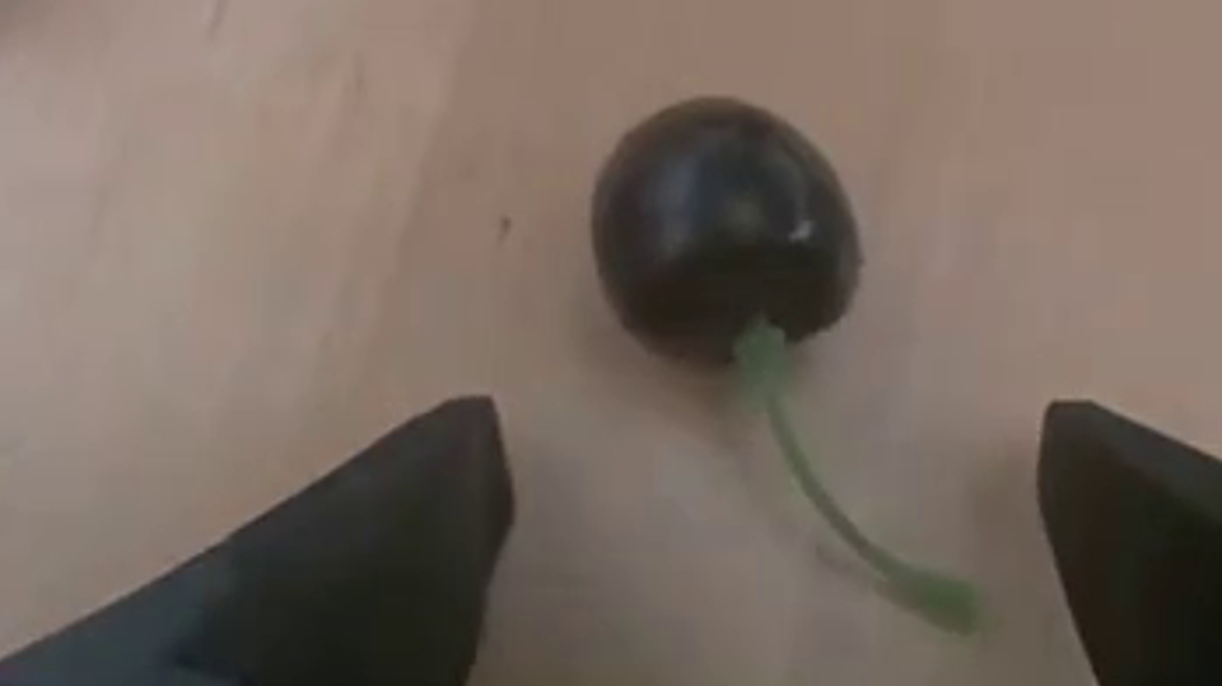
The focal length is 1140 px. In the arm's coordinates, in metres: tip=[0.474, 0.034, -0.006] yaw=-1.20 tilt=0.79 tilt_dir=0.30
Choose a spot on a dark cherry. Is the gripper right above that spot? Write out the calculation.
Dark cherry: at (726, 225)
Spot straight below the gripper: (747, 471)
Gap right in the image: about -0.004 m
Gap up in the image: about 0.017 m
Image right, in the arm's axes = (cos(yaw), sin(yaw)) = (cos(-1.20), sin(-1.20)) = (0.362, -0.932)
Image up, in the arm's axes = (-sin(yaw), cos(yaw)) = (0.932, 0.362)
Move = gap right * image right + gap up * image up = -0.004 * (0.362, -0.932) + 0.017 * (0.932, 0.362) = (0.014, 0.010) m
Target = tip + move = (0.474, 0.034) + (0.014, 0.010) = (0.488, 0.044) m
Distance to move = sqrt(0.014^2 + 0.010^2) = 0.017 m
Lined up (within 0.02 m)? 0.017 < 0.02, so yes
